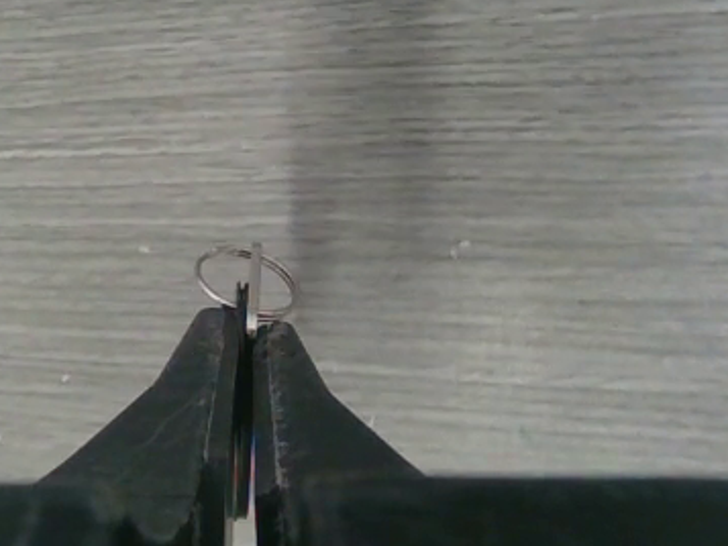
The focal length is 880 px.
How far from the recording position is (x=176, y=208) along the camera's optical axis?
0.197 m

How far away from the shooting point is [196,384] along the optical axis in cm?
10.8

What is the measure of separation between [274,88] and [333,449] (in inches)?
4.30

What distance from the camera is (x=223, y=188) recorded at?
194 mm

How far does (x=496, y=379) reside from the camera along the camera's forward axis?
0.196 meters

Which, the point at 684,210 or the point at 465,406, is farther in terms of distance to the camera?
the point at 465,406

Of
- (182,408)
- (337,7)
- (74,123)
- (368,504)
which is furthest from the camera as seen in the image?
(74,123)

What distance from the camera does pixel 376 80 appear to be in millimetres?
178

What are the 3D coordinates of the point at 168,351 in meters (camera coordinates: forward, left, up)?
(0.212, 0.048, -0.019)

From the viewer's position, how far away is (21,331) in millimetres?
220

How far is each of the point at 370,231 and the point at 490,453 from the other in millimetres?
58

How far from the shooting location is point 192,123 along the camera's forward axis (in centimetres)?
18.9

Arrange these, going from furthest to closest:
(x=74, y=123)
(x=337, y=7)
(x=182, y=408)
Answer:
(x=74, y=123) → (x=337, y=7) → (x=182, y=408)

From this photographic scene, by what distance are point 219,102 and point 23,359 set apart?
91 millimetres

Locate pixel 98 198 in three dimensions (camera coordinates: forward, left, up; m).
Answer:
(0.201, 0.062, 0.017)

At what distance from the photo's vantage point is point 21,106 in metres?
0.197

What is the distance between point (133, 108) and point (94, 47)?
0.052 feet

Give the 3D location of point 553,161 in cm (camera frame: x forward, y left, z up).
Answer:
(17.7, -3.6, 2.2)

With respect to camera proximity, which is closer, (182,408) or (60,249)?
(182,408)

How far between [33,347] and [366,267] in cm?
9.2

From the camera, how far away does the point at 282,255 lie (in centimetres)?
19.6

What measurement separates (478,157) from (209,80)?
0.059m

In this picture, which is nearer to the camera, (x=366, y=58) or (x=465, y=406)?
(x=366, y=58)
